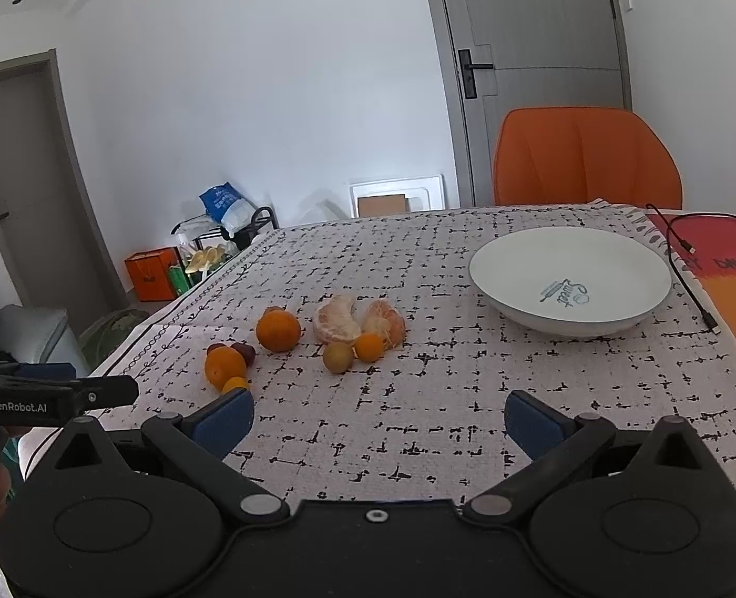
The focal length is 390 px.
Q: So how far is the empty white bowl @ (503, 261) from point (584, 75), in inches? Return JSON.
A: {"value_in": 62.2}
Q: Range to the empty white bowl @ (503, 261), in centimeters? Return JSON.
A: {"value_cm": 40.4}
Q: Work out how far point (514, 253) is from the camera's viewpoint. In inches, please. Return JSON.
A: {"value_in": 16.3}
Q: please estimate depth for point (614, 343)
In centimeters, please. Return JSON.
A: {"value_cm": 28.6}
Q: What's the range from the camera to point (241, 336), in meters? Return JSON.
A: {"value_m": 0.416}
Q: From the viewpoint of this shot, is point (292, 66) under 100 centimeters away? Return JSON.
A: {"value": false}
